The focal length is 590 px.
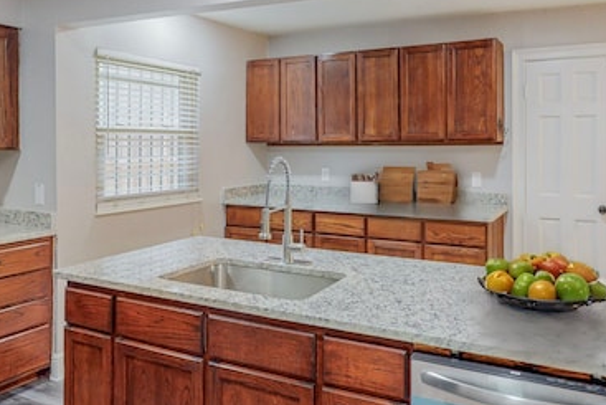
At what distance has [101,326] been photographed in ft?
7.67

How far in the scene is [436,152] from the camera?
516 centimetres

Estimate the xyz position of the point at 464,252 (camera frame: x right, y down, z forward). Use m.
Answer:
(1.10, 0.33, 4.28)

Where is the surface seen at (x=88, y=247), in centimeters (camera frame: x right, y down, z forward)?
(-141, 29, 381)

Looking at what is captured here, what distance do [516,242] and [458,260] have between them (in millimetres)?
924

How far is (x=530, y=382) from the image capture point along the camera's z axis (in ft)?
5.55

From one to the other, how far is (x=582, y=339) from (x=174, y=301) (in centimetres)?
131

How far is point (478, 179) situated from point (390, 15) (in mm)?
1523

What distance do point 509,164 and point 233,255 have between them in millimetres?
2977

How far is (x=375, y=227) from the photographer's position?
454 cm

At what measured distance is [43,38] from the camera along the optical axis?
3504mm

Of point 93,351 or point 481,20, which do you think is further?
point 481,20

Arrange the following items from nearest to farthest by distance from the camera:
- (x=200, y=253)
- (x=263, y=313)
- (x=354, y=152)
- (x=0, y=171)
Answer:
(x=263, y=313) < (x=200, y=253) < (x=0, y=171) < (x=354, y=152)

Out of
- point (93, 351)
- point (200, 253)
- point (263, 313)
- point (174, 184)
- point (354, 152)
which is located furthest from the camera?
point (354, 152)

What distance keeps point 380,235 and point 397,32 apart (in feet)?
5.97

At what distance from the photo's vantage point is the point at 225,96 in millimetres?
5119

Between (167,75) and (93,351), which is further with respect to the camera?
(167,75)

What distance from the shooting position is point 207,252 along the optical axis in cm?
284

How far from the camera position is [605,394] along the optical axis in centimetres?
164

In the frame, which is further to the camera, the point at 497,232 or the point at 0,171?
the point at 497,232

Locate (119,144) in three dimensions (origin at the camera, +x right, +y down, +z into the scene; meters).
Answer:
(-1.28, -0.40, 4.01)

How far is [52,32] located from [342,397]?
2.81 metres

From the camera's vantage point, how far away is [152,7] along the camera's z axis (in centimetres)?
317
